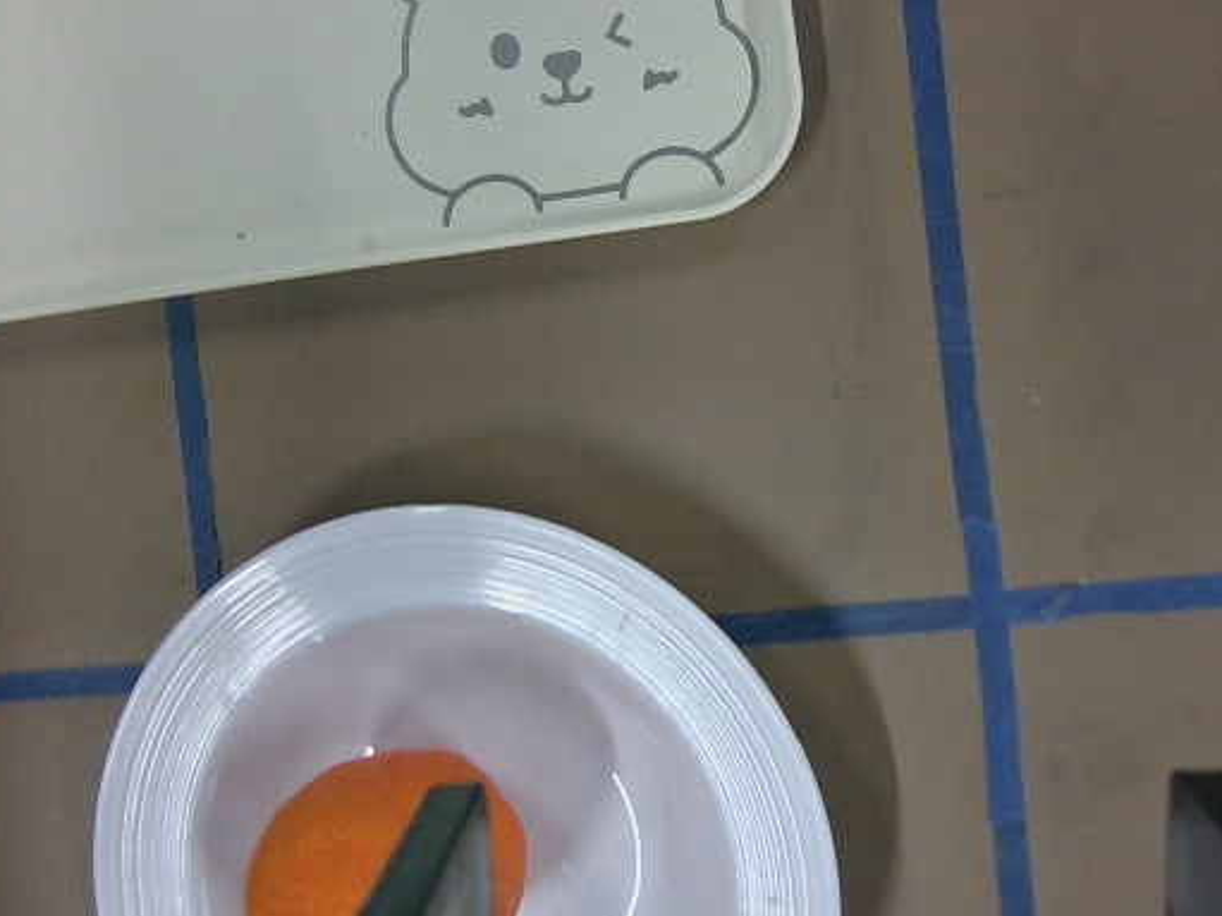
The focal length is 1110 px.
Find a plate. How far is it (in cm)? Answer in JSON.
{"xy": [491, 637], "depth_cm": 32.7}
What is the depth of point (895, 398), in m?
0.327
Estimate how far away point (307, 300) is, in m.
0.351
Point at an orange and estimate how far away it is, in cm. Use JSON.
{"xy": [321, 855], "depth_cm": 28.7}
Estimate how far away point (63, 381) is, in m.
0.364
